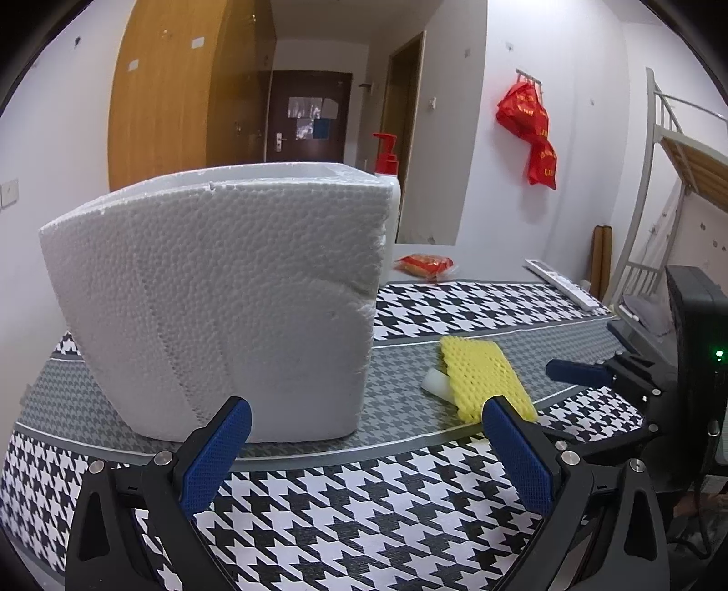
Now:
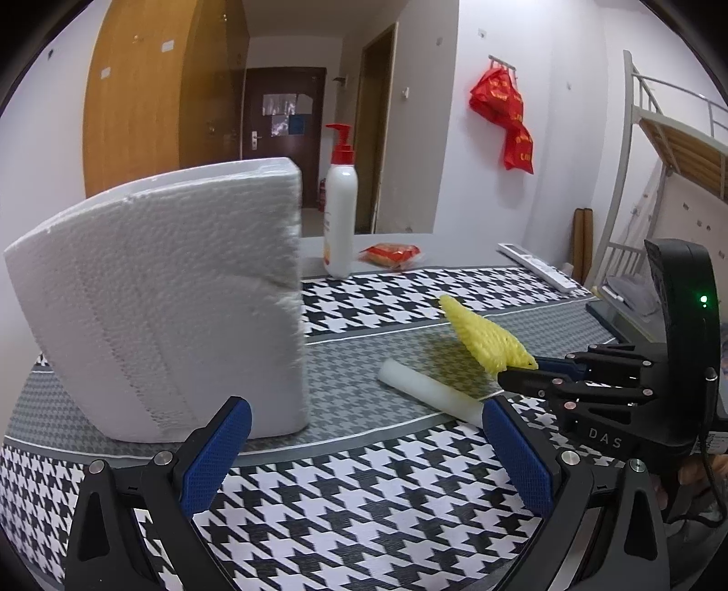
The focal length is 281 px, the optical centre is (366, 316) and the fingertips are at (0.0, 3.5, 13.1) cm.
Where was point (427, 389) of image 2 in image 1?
[468, 399]
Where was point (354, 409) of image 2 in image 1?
[400, 416]
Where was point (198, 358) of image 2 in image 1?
[264, 359]
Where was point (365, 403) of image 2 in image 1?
[409, 410]
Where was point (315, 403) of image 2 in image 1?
[364, 408]
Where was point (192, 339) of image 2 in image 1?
[262, 340]
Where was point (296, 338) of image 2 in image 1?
[368, 344]
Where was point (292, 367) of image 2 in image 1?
[358, 372]
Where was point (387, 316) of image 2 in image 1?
[426, 326]
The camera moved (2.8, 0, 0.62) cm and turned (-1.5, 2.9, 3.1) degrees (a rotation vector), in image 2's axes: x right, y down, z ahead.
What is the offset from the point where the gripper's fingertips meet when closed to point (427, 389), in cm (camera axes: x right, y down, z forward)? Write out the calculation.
In image 1: (468, 399)
Lens distortion: too large to triangulate
Depth ≈ 20.7 cm
Right of the camera ≈ 4.7 cm
Down from the camera ≈ 5.6 cm
From the fingertips = (right, down, depth) - fingertips = (4.7, 5.6, 20.7) - (0.0, 3.5, 13.1) = (4.7, 2.1, 7.6) cm
Between the fingers? no
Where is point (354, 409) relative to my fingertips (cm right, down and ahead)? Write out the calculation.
In image 1: (400, 416)
Lens distortion: too large to triangulate
Depth ≈ 19.9 cm
Right of the camera ≈ -0.9 cm
Down from the camera ≈ 6.9 cm
From the fingertips = (right, down, depth) - fingertips = (-0.9, 6.9, 19.9) - (0.0, 3.5, 13.1) = (-0.9, 3.4, 6.8) cm
Between the fingers? no
